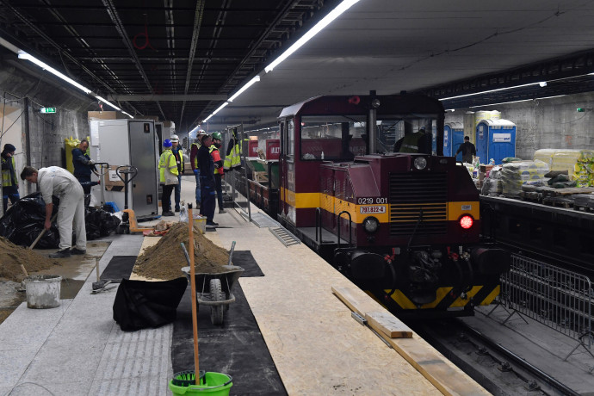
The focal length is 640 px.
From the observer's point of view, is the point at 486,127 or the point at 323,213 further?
the point at 486,127

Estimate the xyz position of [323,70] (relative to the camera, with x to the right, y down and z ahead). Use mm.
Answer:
(806, -3924, 19625)

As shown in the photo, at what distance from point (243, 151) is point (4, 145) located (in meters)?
5.55

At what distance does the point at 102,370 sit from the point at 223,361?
0.92 metres

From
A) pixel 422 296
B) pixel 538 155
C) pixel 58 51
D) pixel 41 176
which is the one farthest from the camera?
pixel 538 155

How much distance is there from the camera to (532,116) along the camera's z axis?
29609 mm

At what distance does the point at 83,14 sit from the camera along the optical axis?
397 inches

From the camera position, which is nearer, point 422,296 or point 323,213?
point 422,296

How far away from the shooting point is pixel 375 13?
1143 centimetres

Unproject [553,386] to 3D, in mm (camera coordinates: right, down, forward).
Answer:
(2691, 1979, 6695)

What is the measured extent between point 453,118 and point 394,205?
2881 cm

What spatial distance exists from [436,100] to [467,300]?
3.21m

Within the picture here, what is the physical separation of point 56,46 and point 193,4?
4.41 metres

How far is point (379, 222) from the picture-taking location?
8094 millimetres

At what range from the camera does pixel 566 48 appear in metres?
16.1

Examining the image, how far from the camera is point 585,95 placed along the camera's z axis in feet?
82.0

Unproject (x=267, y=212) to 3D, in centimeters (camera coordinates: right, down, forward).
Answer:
(-75, 36, 1617)

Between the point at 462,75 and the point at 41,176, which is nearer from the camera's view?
the point at 41,176

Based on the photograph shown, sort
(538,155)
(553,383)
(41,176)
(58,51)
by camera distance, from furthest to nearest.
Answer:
(538,155) → (58,51) → (41,176) → (553,383)

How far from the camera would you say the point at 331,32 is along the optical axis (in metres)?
13.3

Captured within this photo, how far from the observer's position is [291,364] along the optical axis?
4934 millimetres

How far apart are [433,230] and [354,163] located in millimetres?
1631

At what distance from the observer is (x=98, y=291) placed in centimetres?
746
